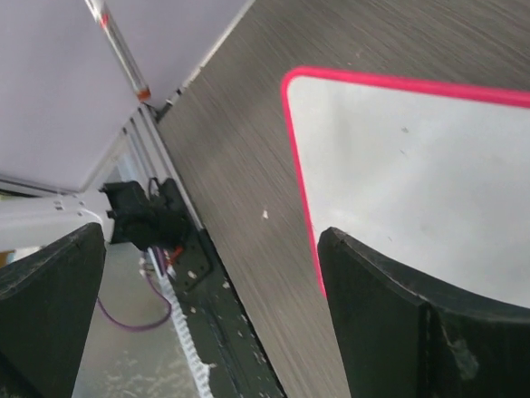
(1) Which side would I find the whiteboard at x=454, y=171 on relative to my fingers, left or right? Use a full sentence.
Solution: From the hand's current position, the whiteboard at x=454, y=171 is to the right.
(2) How far does the TCP still need to travel forward to reach the level of the whiteboard at x=454, y=171? Use a full sentence.
Solution: Only counting the approach direction, the whiteboard at x=454, y=171 is forward of the fingertip plane by 64 mm.
